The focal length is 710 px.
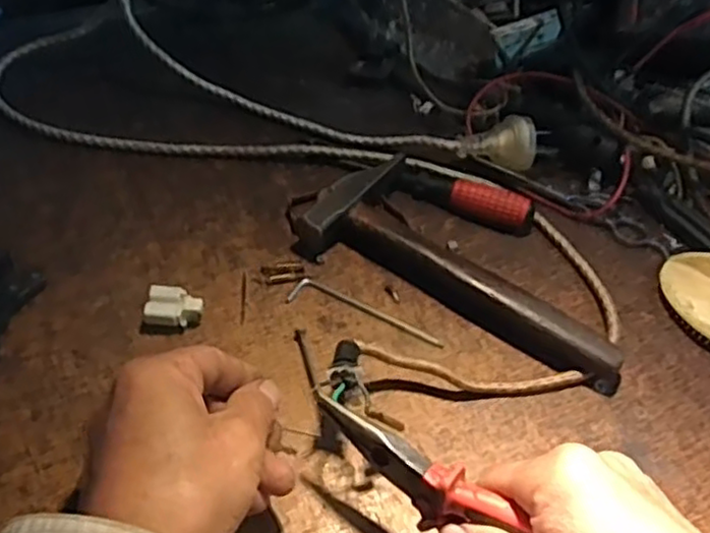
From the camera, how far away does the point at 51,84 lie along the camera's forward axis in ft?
1.874

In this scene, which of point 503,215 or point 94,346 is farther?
point 503,215

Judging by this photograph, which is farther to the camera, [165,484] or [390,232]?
[390,232]

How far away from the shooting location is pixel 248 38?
0.624m

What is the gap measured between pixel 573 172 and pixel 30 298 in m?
0.390

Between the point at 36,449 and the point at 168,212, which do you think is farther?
the point at 168,212

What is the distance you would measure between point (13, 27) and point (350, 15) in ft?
1.008

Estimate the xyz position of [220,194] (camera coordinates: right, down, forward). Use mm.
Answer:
(-93, -50, 494)

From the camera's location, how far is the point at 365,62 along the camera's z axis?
0.591 meters

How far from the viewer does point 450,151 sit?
524 millimetres

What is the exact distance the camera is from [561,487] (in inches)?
10.64

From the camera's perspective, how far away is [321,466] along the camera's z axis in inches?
14.33

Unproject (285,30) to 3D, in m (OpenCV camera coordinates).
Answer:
(-0.063, -0.212, 0.642)

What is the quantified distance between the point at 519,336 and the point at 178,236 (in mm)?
224

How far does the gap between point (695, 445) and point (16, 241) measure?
0.418 m

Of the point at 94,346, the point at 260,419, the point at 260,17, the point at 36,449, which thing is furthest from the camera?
the point at 260,17

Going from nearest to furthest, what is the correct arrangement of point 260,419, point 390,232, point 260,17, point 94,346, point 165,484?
point 165,484 < point 260,419 < point 94,346 < point 390,232 < point 260,17

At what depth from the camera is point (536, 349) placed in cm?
42.2

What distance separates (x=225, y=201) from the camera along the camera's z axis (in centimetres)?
49.0

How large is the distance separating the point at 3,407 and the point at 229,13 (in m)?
0.432

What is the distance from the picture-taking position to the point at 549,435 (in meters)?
0.389

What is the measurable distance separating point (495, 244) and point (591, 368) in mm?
114

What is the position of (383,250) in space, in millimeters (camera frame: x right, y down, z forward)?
(18, -10, 453)
